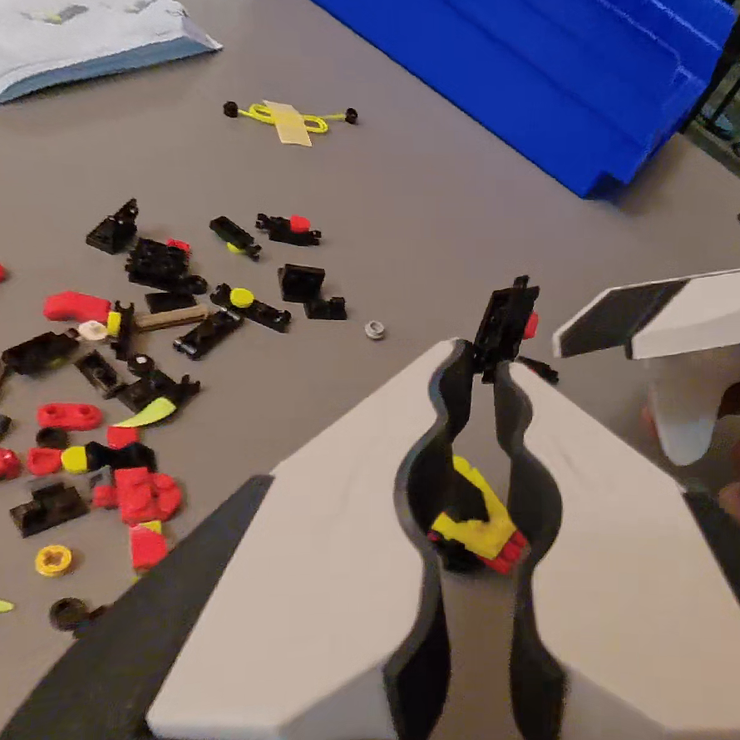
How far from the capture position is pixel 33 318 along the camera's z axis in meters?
0.238

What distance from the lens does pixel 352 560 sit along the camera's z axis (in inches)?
3.24

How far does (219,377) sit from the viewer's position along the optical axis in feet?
0.803

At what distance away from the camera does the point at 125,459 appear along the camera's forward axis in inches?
8.18

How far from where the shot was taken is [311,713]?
2.54 inches

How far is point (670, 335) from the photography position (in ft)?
0.465
